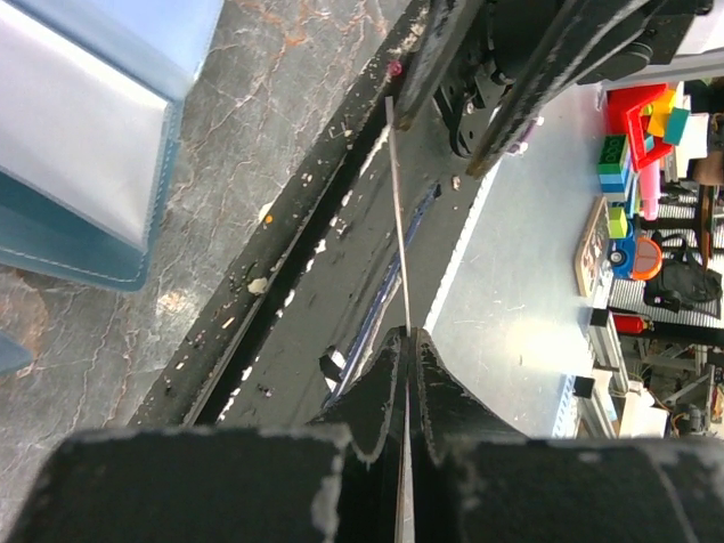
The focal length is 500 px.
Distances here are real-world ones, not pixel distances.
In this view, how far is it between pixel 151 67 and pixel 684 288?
4.130 m

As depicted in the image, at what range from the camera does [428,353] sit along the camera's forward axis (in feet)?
0.372

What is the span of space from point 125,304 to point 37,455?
0.181ft

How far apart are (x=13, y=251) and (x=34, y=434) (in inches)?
2.49

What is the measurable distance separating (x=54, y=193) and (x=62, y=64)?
0.043 m

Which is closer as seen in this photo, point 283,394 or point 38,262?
point 38,262

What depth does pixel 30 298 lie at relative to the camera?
167 millimetres

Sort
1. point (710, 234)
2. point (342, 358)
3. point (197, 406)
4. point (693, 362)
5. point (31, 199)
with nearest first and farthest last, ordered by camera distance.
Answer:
point (31, 199) < point (197, 406) < point (342, 358) < point (710, 234) < point (693, 362)

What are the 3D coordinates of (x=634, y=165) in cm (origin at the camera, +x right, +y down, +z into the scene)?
(41.9, -16.3, 71.6)

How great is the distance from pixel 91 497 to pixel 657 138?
2.860 ft

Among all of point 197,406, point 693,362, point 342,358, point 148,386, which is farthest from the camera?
point 693,362

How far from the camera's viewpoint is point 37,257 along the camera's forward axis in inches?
6.00

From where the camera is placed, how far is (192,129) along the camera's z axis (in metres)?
0.206

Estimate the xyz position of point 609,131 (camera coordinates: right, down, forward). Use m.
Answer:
(0.371, -0.210, 0.702)

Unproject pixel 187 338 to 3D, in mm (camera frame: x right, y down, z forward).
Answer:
(-71, 28, 212)

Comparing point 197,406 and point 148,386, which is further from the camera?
point 197,406

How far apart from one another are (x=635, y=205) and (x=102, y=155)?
0.813 m

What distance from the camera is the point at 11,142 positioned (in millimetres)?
143

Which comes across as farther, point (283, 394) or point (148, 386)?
point (283, 394)

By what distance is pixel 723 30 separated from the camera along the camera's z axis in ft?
0.920

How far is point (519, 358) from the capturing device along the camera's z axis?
490mm

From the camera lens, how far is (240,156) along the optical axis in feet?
0.734

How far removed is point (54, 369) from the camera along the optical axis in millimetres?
174
